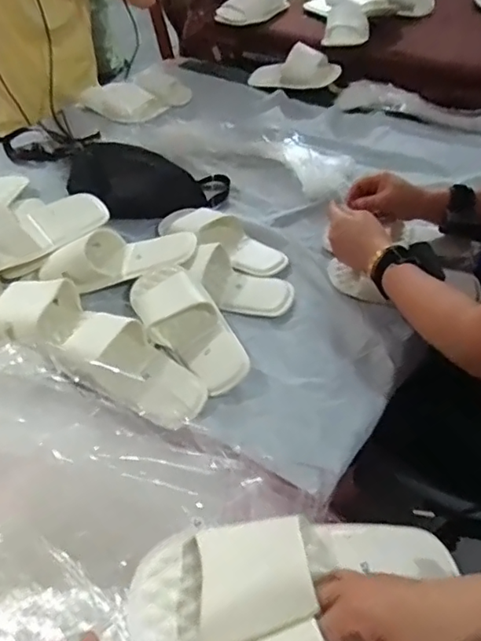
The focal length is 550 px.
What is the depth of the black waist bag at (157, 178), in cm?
97.3
